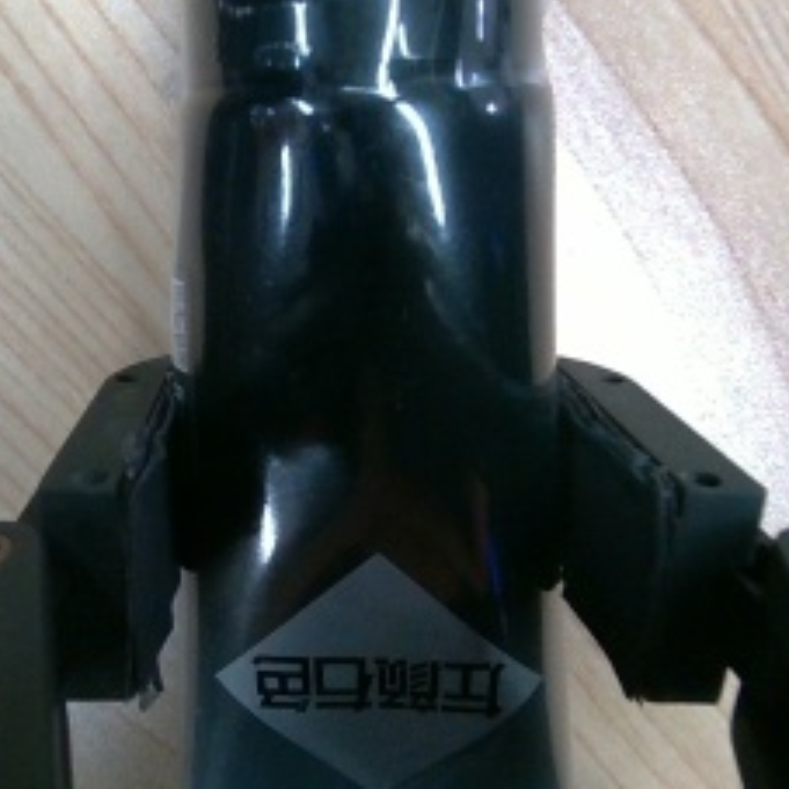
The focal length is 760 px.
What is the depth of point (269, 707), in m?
0.078
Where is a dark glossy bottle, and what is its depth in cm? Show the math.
Position in the image: (366, 328)
Opposite edges: (186, 373), (551, 366)
Apparent size = sqrt((551 - 186)^2 + (373 - 366)^2) = 365 px
Real size ≈ 3.5 cm
Depth = focal length * real size / apparent size = 760 * 3.5 / 365 = 7.3 cm
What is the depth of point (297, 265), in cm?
6.7
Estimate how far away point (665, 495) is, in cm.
6.8
